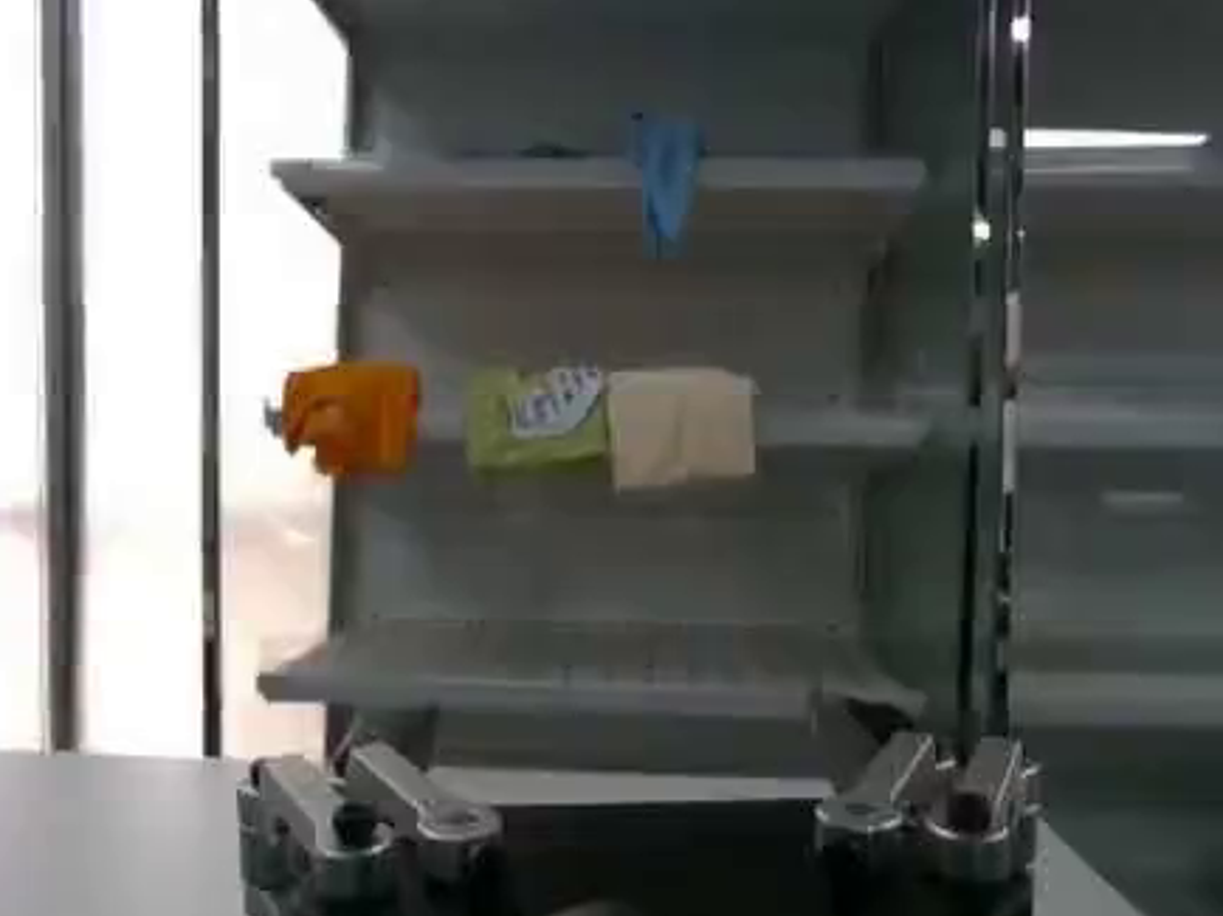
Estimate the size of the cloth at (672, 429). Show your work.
Real size ≈ 18.8 cm
Endpoints: (610, 429), (753, 429)
Size in pixels = 753 − 610 = 143 px
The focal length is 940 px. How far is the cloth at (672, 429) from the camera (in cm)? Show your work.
Distance from the camera = focal length × real size ÷ size in pixels = 940 × 18.8 ÷ 143 = 123.6 cm
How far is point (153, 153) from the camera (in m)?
1.879
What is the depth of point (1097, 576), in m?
1.555
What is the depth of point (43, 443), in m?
1.935
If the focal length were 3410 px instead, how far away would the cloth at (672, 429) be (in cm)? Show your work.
Distance from the camera = focal length × real size ÷ size in pixels = 3410 × 18.8 ÷ 143 = 448.3 cm
